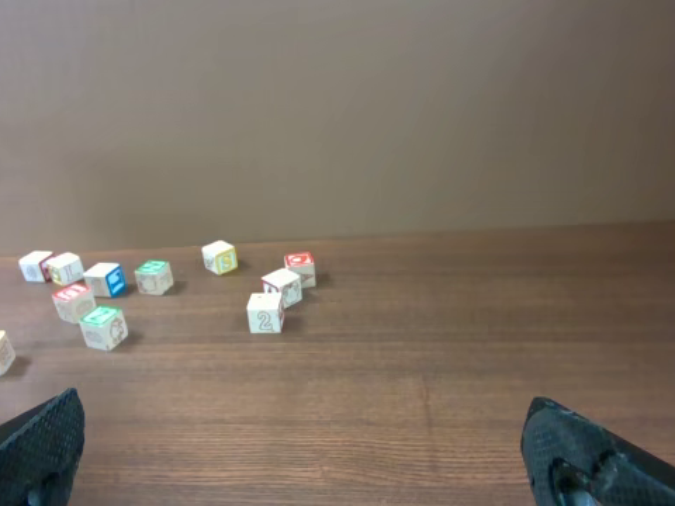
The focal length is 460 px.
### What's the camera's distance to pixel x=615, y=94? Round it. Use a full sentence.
Pixel x=615, y=94 is at a depth of 56 cm.

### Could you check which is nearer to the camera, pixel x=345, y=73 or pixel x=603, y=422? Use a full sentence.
Of pixel x=345, y=73 and pixel x=603, y=422, the one in front from the camera's view is pixel x=603, y=422.

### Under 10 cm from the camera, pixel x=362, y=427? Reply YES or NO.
NO

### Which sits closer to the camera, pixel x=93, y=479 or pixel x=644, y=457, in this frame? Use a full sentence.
The nearer to the camera, of pixel x=93, y=479 and pixel x=644, y=457, is pixel x=644, y=457.

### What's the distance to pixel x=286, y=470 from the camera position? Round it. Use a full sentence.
The camera's distance to pixel x=286, y=470 comes out to 30 cm.

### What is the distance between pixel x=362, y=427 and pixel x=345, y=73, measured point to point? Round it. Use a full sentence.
Going straight from pixel x=362, y=427 to pixel x=345, y=73 covers 40 cm.

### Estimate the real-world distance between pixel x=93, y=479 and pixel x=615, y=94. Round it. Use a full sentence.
Taking depth into account, pixel x=93, y=479 and pixel x=615, y=94 are 65 cm apart.

